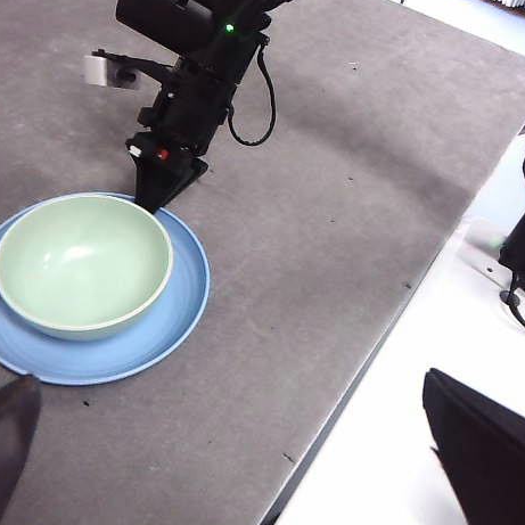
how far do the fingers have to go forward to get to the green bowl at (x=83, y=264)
In the pointing direction, the distance still to close between the jaws and the green bowl at (x=83, y=264) is 346 mm.
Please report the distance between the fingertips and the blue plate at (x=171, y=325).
From the end effector fingertips to the blue plate at (x=171, y=325) it is 326 mm.
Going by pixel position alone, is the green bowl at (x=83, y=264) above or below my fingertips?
In the image, the green bowl at (x=83, y=264) is above the fingertips.
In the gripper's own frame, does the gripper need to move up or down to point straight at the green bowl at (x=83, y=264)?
In the gripper's frame, pointing straight at the green bowl at (x=83, y=264) requires the gripper to move down.
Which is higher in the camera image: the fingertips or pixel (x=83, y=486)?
In the camera image, the fingertips appear higher than pixel (x=83, y=486).
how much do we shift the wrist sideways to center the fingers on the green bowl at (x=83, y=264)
The lateral offset of the green bowl at (x=83, y=264) from the gripper fingertips is 141 mm to the left.
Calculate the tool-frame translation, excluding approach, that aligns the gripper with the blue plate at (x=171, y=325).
The sideways and vertical offset from the gripper's axis to the blue plate at (x=171, y=325) is 55 mm to the left and 136 mm down.
